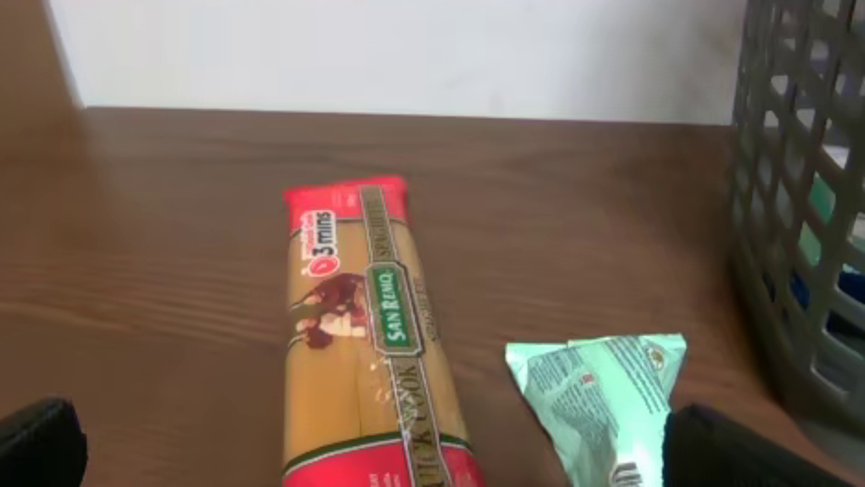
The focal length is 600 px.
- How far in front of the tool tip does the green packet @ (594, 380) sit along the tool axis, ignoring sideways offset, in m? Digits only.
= 0.13
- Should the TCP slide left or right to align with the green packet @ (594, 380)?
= right
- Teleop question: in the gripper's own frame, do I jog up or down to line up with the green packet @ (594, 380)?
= down
